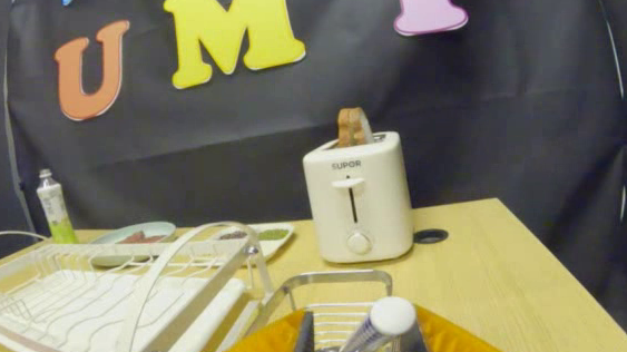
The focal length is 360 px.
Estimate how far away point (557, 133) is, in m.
0.702
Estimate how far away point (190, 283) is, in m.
0.397
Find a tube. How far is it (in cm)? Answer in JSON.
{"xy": [55, 205], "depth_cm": 55.6}
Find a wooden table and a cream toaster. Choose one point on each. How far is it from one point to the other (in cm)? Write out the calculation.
Wooden table: at (515, 297), depth ≈ 29.4 cm
Cream toaster: at (358, 197), depth ≈ 41.5 cm
Offset in the image plane ≈ 17.8 cm
Depth offset = 41.5 - 29.4 = 12.1 cm
Straight-line distance = sqrt(offset in the image plane^2 + depth offset^2) = sqrt(17.8^2 + 12.1^2) = 21.5 cm
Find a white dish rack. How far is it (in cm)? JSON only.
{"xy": [101, 303], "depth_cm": 33.6}
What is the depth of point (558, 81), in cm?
67.9
